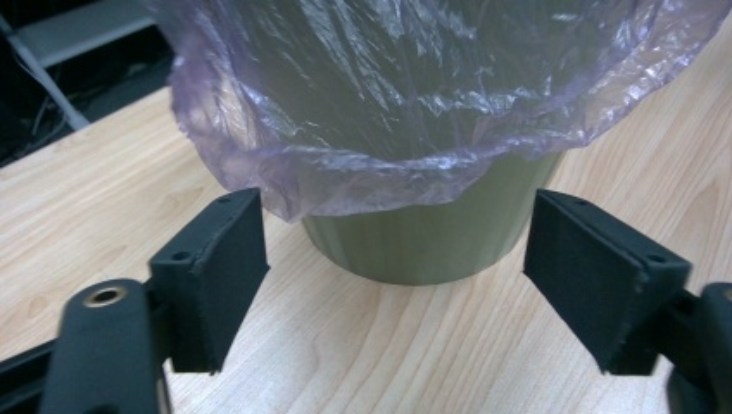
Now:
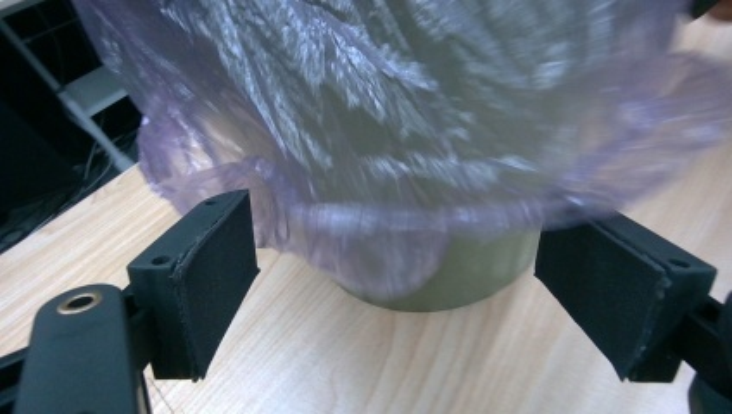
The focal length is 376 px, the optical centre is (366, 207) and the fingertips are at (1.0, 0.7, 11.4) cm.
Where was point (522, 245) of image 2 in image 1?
[511, 228]
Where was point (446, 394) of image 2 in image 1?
[428, 363]
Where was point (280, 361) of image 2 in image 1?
[261, 324]
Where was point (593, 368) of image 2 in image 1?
[567, 346]
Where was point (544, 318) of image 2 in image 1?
[524, 297]
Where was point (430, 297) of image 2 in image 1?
[419, 270]
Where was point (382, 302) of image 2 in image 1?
[368, 273]
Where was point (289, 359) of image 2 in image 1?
[270, 323]
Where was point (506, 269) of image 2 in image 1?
[493, 250]
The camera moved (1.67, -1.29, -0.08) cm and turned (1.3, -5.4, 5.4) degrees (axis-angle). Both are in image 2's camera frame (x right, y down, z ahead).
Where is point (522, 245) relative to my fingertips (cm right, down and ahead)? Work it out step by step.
Same point in image 1: (511, 228)
Lens distortion: small
Corrected for the turn = (511, 228) rotated by (-1.3, 5.4, -5.4) degrees = (555, 222)
Parallax in x = 555 − 522 = 33 px
Pixels from centre = 555 − 366 = 189 px
Depth = (focal length × move right − pixels from centre × move ahead) / parallax = (376 × 1.67 − 189 × (-0.08)) / 33 = (627.92 − (-15.12)) / 33 = 643.04 / 33 = 19.5 cm
Right of the camera = (x − centre x) × depth / focal length = (522 − 366) × 19.5 / 376 = 8.1 cm
Down from the camera = (y − centre y) × depth / focal length = (245 − 207) × 19.5 / 376 = 2.0 cm
From the fingertips = (right, down, depth) − fingertips = (8.1, 2.0, 19.5) − (1.0, 0.7, 11.4) = (7.1, 1.3, 8.1) cm
Between the fingers? no
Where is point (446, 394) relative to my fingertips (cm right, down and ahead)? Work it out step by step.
Same point in image 1: (428, 363)
Lens distortion: small
Corrected for the turn = (428, 363) rotated by (-1.3, 5.4, -5.4) degrees = (481, 368)
Parallax in x = 481 − 446 = 35 px
Pixels from centre = 481 − 366 = 115 px
Depth = (focal length × move right − pixels from centre × move ahead) / parallax = (376 × 1.67 − 115 × (-0.08)) / 35 = (627.92 − (-9.2)) / 35 = 637.12 / 35 = 18.2 cm
Right of the camera = (x − centre x) × depth / focal length = (446 − 366) × 18.2 / 376 = 3.9 cm
Down from the camera = (y − centre y) × depth / focal length = (394 − 207) × 18.2 / 376 = 9.1 cm
From the fingertips = (right, down, depth) − fingertips = (3.9, 9.1, 18.2) − (1.0, 0.7, 11.4) = (2.9, 8.4, 6.8) cm
Between the fingers? no
